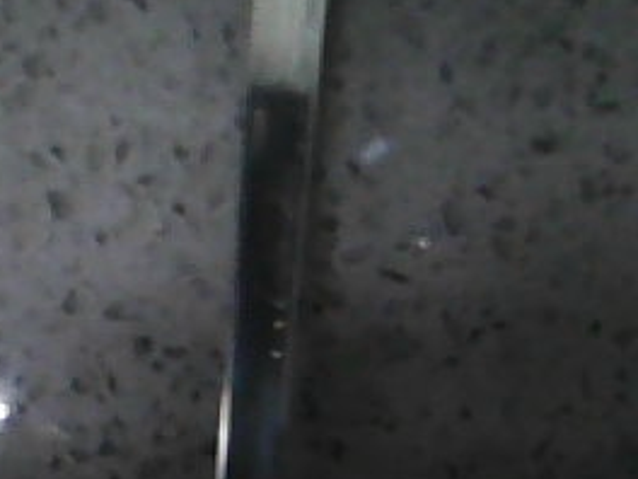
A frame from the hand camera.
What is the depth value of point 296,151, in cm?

roughly 13.5 centimeters

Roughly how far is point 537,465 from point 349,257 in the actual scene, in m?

roughly 0.033 meters

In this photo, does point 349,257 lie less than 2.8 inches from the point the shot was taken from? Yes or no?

no

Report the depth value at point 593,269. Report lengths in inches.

roughly 5.6 inches

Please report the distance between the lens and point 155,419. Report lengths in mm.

roughly 137 millimeters

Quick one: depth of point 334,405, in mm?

roughly 139 millimeters

